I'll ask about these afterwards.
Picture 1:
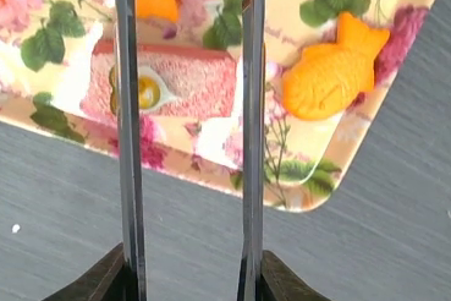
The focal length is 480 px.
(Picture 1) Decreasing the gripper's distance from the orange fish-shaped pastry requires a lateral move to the right.
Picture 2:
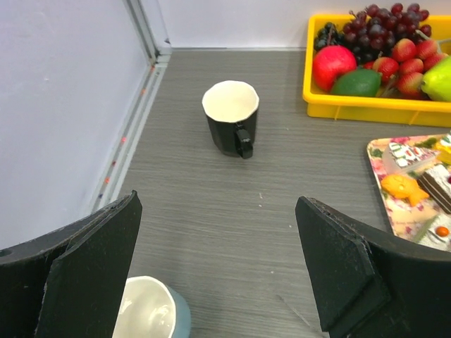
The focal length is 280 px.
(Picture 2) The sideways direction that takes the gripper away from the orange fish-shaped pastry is left.
